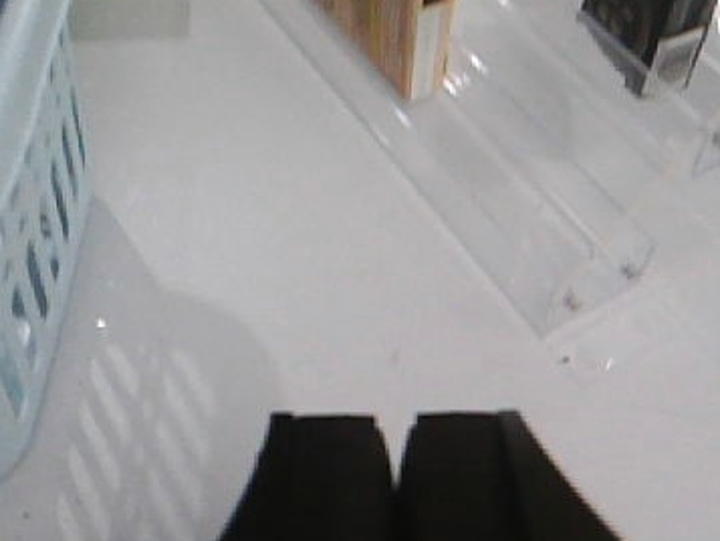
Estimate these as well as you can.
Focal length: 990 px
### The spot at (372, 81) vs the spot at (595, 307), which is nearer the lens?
The spot at (595, 307)

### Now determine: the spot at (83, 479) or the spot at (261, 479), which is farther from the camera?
The spot at (83, 479)

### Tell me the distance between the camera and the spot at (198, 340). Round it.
~0.41 meters

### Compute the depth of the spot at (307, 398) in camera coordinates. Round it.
~0.40 meters

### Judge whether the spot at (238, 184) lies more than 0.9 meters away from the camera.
No

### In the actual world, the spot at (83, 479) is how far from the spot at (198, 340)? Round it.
~0.07 meters

